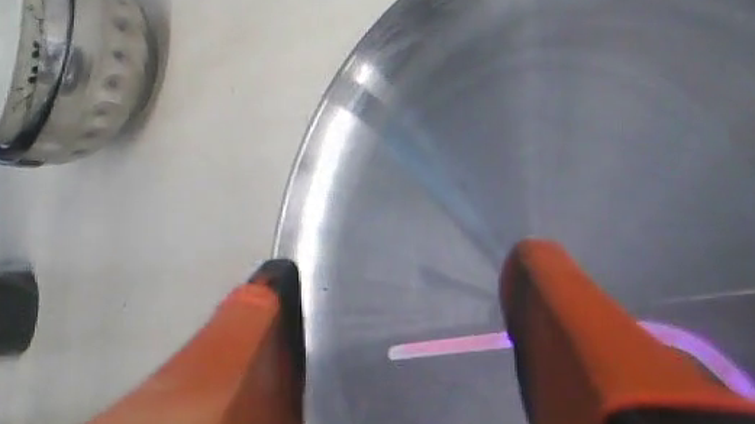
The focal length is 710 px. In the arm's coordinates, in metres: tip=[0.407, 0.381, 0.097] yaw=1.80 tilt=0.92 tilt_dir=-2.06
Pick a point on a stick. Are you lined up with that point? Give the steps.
Stick: at (448, 346)
Going straight down, the gripper lands at: (692, 295)
Error right in the picture ~ -0.088 m
Error up in the picture ~ -0.022 m
Picture right, in the arm's axes = (cos(yaw), sin(yaw)) = (cos(1.80), sin(1.80)) = (-0.227, 0.974)
Picture up, in the arm's axes = (-sin(yaw), cos(yaw)) = (-0.974, -0.227)
Move = error right * picture right + error up * picture up = -0.088 * (-0.227, 0.974) + (-0.022) * (-0.974, -0.227) = (0.041, -0.081) m
Goal = tip + move = (0.407, 0.381) + (0.041, -0.081) = (0.448, 0.300) m
Length of the move = sqrt(0.041**2 + (-0.081)**2) = 0.091 m
Lined up (within 0.02 m)? 0.091 >= 0.02, so no
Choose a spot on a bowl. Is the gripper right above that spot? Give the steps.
Bowl: at (64, 57)
Going straight down, the gripper lands at: (692, 295)
Error right in the picture ~ -0.310 m
Error up in the picture ~ 0.112 m
Picture right, in the arm's axes = (cos(yaw), sin(yaw)) = (cos(1.80), sin(1.80)) = (-0.227, 0.974)
Picture up, in the arm's axes = (-sin(yaw), cos(yaw)) = (-0.974, -0.227)
Move = error right * picture right + error up * picture up = -0.310 * (-0.227, 0.974) + 0.112 * (-0.974, -0.227) = (-0.039, -0.327) m
Goal = tip + move = (0.407, 0.381) + (-0.039, -0.327) = (0.368, 0.054) m
Length of the move = sqrt((-0.039)**2 + (-0.327)**2) = 0.329 m
Lined up (within 0.02 m)? 0.329 >= 0.02, so no
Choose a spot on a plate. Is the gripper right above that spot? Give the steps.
Plate: at (594, 71)
Going straight down, the gripper lands at: (692, 295)
Error right in the picture ~ -0.027 m
Error up in the picture ~ 0.070 m
Picture right, in the arm's axes = (cos(yaw), sin(yaw)) = (cos(1.80), sin(1.80)) = (-0.227, 0.974)
Picture up, in the arm's axes = (-sin(yaw), cos(yaw)) = (-0.974, -0.227)
Move = error right * picture right + error up * picture up = -0.027 * (-0.227, 0.974) + 0.070 * (-0.974, -0.227) = (-0.062, -0.042) m
Goal = tip + move = (0.407, 0.381) + (-0.062, -0.042) = (0.345, 0.339) m
Length of the move = sqrt((-0.062)**2 + (-0.042)**2) = 0.075 m
Lined up (within 0.02 m)? 0.075 >= 0.02, so no
